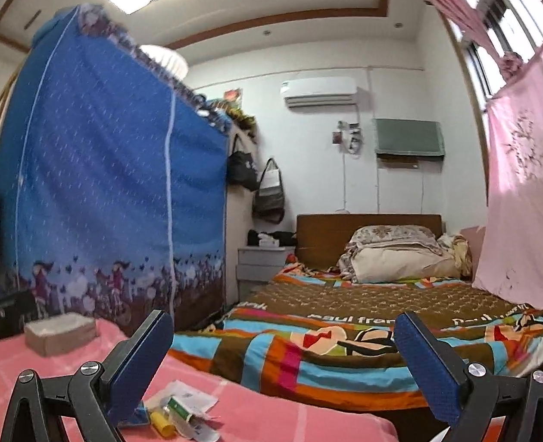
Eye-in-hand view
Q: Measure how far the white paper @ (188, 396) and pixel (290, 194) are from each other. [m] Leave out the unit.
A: 2.48
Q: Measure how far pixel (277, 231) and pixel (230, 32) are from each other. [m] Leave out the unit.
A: 2.48
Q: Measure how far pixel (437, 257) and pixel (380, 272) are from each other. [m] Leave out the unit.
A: 0.48
